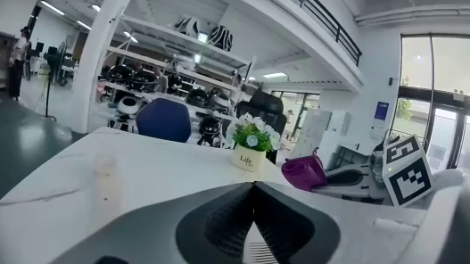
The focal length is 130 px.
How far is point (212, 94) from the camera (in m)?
2.043
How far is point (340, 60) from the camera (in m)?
2.583
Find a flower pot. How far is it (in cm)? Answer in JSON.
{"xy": [246, 159], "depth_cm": 44.6}
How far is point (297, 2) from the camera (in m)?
2.162
